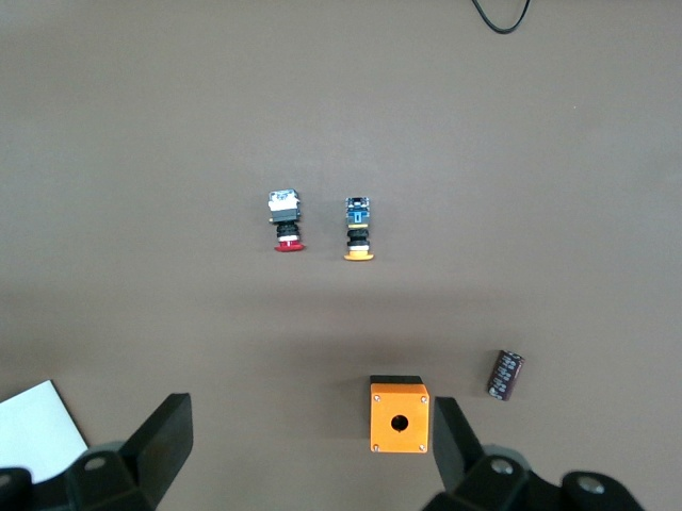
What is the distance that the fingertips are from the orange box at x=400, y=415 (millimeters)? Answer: 395 millimeters
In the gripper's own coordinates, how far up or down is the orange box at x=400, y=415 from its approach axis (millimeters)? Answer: down 183 millimeters
